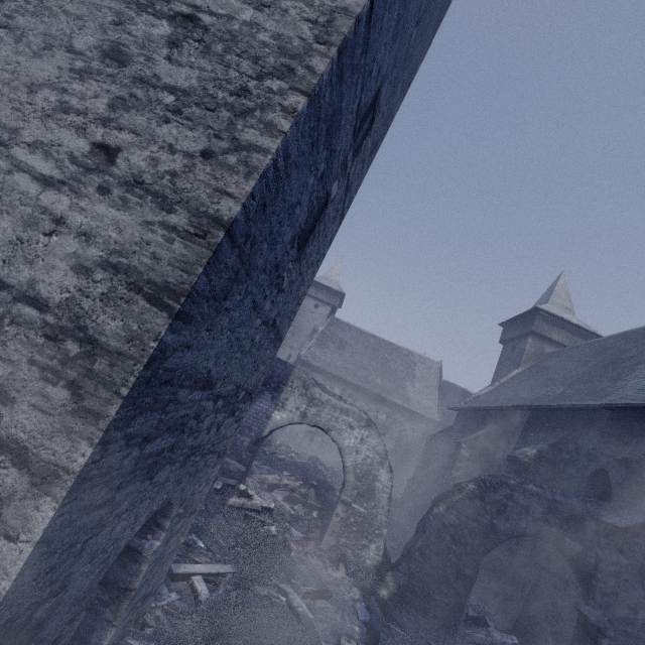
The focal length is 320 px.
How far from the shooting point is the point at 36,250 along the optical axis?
193cm

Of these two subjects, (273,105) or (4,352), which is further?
(273,105)

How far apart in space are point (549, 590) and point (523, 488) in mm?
3802

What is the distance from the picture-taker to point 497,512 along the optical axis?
7984 mm

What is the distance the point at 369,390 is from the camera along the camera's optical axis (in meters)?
28.0

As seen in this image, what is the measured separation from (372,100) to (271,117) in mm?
2547

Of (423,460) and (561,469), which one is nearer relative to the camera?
(561,469)

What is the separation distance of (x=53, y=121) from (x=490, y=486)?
10.1 m

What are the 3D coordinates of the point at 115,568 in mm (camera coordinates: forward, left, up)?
(3420, 2196, -2613)

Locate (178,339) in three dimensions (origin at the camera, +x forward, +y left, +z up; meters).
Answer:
(2.00, 0.89, -0.10)

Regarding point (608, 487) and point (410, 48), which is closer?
point (410, 48)

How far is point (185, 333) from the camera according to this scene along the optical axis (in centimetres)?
206

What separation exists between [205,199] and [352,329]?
32157 millimetres

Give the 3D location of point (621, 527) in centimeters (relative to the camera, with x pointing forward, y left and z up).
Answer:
(677, -628, -431)

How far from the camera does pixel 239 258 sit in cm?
234

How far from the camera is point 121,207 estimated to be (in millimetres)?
2021

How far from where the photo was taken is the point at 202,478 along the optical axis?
4035 mm

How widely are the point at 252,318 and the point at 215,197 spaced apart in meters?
1.41

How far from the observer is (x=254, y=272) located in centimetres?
275

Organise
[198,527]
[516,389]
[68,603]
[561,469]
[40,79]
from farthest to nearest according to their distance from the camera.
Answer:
[516,389]
[561,469]
[198,527]
[40,79]
[68,603]

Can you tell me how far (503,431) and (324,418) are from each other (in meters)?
9.60

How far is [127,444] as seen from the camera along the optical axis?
196cm

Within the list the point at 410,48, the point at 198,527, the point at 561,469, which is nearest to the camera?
the point at 410,48
